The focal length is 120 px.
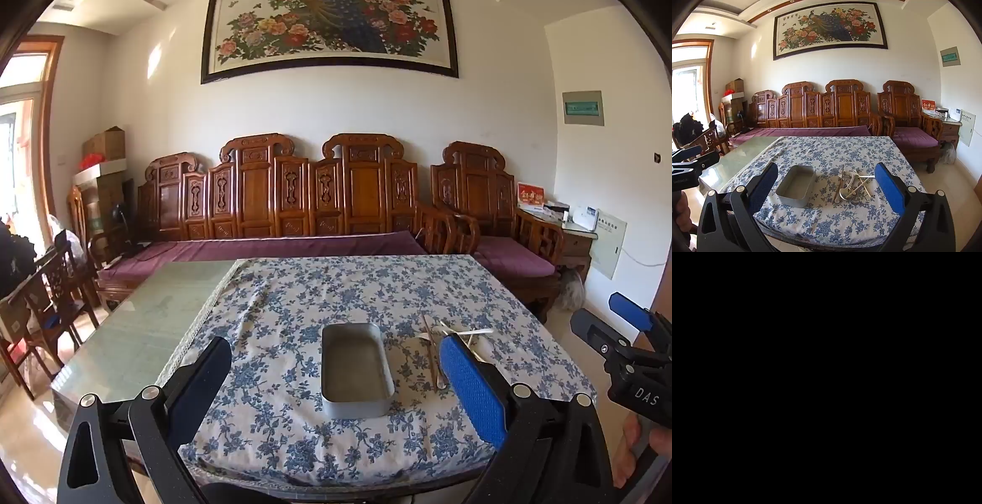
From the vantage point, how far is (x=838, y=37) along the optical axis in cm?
134.5

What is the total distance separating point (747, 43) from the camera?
1.57 metres

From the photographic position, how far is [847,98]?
1.57 meters

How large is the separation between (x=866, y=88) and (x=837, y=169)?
133.9cm

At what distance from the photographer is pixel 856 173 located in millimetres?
536

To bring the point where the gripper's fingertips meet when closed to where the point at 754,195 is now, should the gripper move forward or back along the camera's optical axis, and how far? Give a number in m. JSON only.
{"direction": "back", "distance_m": 0.064}

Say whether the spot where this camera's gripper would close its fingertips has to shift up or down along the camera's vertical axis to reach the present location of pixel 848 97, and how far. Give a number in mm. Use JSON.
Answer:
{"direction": "up", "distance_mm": 485}

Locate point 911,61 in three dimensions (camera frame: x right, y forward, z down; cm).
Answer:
(129.7, 123.6, -106.6)

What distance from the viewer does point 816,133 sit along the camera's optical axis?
1.42 m

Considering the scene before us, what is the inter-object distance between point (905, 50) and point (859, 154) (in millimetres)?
1761

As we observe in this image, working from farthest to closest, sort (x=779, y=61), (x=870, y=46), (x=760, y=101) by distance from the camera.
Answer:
1. (x=760, y=101)
2. (x=779, y=61)
3. (x=870, y=46)

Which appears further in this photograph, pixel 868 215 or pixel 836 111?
pixel 836 111

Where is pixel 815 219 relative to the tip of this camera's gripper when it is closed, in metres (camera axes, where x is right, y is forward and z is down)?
(-0.037, 0.193, 0.264)

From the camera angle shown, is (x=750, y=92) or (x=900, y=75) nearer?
(x=900, y=75)

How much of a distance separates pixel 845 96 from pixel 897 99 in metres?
0.75

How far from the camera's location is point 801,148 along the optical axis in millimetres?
856

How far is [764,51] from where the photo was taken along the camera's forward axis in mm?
1600

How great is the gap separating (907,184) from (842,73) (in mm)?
1555

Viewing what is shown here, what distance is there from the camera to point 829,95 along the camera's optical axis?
162.1cm

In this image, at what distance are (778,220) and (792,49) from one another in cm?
205.0

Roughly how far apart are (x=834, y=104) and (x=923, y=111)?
1376 mm

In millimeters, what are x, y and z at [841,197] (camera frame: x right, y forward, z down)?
(55, 389, 244)

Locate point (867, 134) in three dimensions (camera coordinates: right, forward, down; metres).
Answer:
(0.455, 1.257, 0.043)

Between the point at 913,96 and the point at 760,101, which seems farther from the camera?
the point at 760,101

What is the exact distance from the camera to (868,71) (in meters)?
1.46

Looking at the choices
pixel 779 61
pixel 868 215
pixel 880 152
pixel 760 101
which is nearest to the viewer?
pixel 868 215

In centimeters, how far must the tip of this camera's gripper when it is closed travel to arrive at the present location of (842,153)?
63.3
